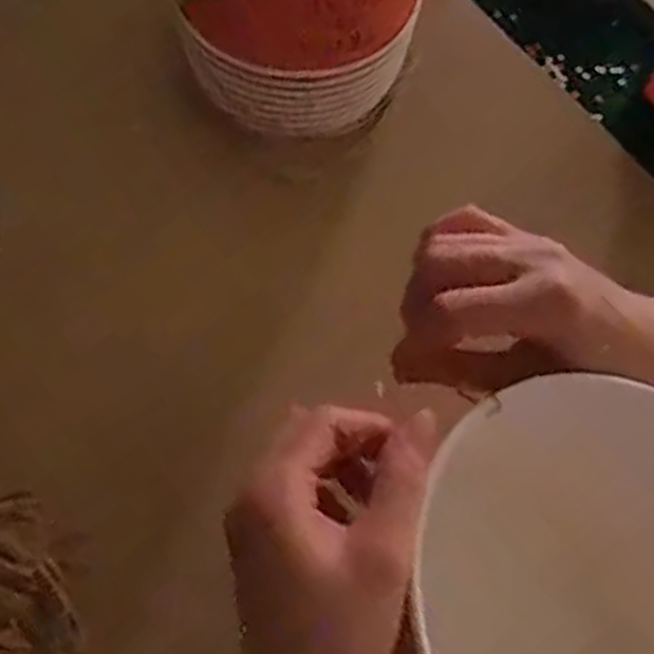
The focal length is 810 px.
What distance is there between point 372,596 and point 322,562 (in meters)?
0.019

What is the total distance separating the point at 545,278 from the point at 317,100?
256 millimetres

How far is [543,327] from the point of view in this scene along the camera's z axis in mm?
338

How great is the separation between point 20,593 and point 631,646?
31.1 centimetres

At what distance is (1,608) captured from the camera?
1.298 feet

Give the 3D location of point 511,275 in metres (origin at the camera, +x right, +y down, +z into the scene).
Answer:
(0.075, -0.022, 0.346)

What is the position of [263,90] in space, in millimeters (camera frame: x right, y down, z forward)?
(-42, -156, 522)

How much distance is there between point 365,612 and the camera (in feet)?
0.947

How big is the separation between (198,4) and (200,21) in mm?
10

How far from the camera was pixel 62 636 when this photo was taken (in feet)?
1.327

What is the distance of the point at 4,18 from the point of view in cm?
53.7

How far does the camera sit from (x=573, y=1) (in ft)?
2.055

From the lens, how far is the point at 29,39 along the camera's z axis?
0.544 meters

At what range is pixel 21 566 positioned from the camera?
403mm

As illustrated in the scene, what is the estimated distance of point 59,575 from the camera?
412 millimetres

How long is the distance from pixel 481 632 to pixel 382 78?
0.340 m

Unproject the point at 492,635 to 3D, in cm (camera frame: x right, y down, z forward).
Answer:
(8.7, 16.5, 47.3)
